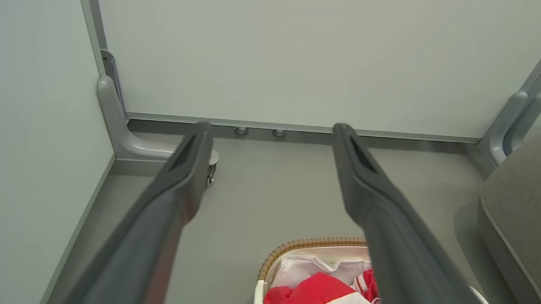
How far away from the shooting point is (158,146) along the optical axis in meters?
0.619

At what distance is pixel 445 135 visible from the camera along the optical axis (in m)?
0.810

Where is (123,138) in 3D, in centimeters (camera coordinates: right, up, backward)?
(-28.5, 2.8, -58.3)

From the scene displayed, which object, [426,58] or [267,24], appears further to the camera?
[426,58]

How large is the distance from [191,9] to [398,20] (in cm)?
41.0

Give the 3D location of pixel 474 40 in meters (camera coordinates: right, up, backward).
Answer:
(0.440, 0.238, -0.618)

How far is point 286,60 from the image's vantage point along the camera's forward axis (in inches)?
24.57

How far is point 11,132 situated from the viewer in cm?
31.3

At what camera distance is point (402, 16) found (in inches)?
22.44

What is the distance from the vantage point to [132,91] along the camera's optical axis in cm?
65.8

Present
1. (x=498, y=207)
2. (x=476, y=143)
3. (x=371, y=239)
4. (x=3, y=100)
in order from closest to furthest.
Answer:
1. (x=371, y=239)
2. (x=3, y=100)
3. (x=498, y=207)
4. (x=476, y=143)

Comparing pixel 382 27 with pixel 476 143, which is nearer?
pixel 382 27

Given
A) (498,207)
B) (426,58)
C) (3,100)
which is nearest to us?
(3,100)

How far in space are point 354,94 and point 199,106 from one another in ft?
1.199

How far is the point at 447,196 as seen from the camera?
2.494 ft

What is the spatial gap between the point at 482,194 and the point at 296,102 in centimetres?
42.5

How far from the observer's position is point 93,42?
1.513 ft

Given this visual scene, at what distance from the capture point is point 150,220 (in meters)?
0.071

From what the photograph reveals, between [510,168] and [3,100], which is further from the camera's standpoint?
[510,168]

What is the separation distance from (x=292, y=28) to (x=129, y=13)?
1.033 ft

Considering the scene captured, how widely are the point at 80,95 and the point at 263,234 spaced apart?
0.413 meters

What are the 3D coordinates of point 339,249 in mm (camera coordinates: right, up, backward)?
(105, -143, -470)

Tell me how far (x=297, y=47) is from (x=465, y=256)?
0.556 metres
